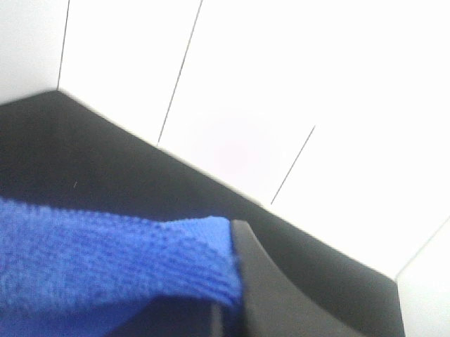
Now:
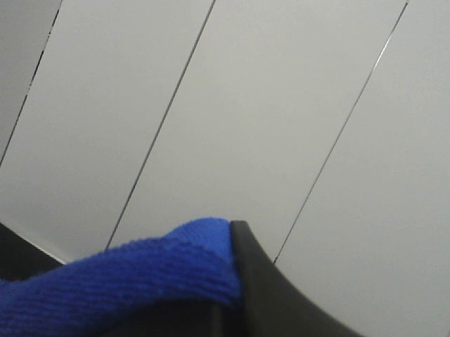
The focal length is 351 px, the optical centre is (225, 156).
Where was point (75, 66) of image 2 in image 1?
out of view
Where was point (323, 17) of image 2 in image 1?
out of view
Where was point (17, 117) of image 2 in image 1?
out of view
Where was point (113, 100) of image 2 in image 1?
out of view
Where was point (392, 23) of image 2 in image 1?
out of view
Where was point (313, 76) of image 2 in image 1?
out of view
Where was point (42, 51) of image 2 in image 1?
out of view
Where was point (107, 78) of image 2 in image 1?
out of view
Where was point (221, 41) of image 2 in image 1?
out of view
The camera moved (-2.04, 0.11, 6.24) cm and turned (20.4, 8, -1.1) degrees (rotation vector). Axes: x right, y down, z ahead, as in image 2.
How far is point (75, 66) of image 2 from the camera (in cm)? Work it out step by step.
Same point in image 1: out of view, so can't triangulate
Depth ≈ 65.2 cm
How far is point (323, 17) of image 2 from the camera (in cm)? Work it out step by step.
Same point in image 1: out of view, so can't triangulate
Depth ≈ 57.2 cm
